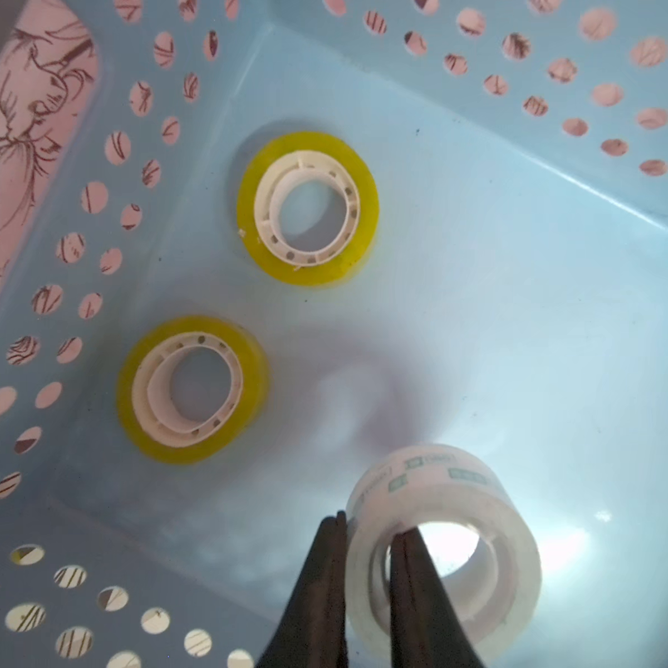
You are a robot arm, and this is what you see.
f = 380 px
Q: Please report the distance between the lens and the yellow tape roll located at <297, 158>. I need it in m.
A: 0.134 metres.
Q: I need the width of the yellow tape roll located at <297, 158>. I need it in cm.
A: 5.0 centimetres.
